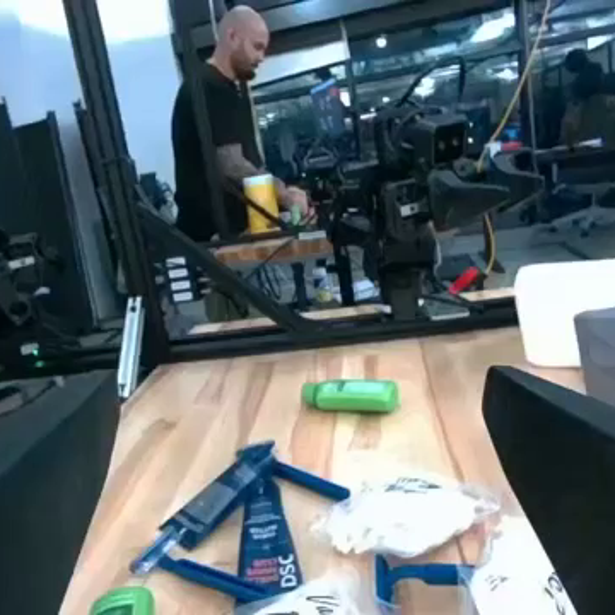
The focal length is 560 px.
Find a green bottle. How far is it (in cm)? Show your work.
Pixel: (351, 395)
Opposite edges: (303, 396), (397, 396)
Apparent span = 397 - 303 = 94 px
True span: about 10.1 cm
Distance = focal length * true span / apparent span = 560 * 10.1 / 94 = 60.2 cm
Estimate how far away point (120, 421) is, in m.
0.653
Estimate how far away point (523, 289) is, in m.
0.599
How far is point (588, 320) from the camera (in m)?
0.493
